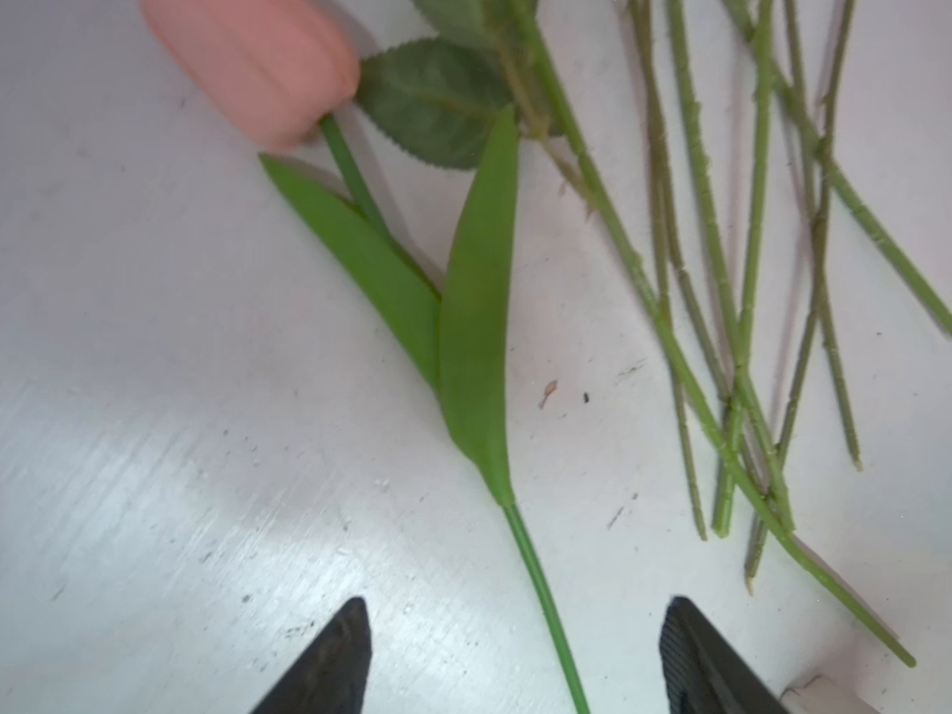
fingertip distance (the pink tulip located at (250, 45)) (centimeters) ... 13.0
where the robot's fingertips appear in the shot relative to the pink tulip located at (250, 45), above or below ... below
